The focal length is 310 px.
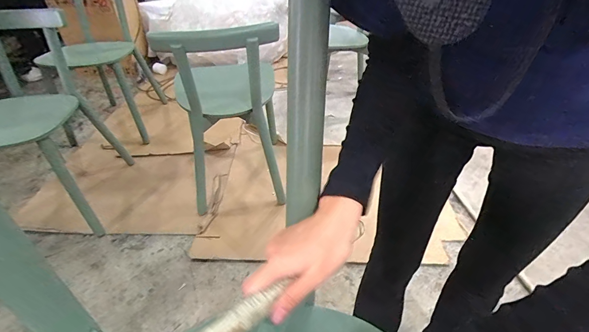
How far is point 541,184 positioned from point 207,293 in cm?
104.6

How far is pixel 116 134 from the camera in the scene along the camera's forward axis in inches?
84.35

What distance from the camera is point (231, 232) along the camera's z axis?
1.337 meters

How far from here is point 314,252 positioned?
0.944 ft

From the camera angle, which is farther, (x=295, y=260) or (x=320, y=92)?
(x=320, y=92)

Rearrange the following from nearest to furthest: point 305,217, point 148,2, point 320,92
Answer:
point 320,92, point 305,217, point 148,2

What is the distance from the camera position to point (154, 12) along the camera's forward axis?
231.1 cm

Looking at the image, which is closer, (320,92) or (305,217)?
(320,92)

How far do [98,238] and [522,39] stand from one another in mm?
1611

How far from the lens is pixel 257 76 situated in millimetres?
1069

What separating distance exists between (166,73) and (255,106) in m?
1.695

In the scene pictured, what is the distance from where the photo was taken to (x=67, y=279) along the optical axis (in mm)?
1206

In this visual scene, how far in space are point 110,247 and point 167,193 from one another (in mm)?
350

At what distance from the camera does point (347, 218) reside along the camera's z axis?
305 mm

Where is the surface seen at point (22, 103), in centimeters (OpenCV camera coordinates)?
(-132.6, -30.4, 152.7)

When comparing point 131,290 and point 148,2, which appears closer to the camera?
point 131,290

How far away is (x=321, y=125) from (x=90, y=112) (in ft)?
8.384

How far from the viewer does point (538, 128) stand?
0.398 metres

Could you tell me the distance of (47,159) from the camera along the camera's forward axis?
6.487ft

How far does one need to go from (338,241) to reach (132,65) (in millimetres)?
2460

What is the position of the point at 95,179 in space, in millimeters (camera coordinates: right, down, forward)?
(-1118, 73, 1755)

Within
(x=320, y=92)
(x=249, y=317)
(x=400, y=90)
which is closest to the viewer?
(x=249, y=317)

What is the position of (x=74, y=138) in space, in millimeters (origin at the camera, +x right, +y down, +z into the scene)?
(-1560, -194, 2221)
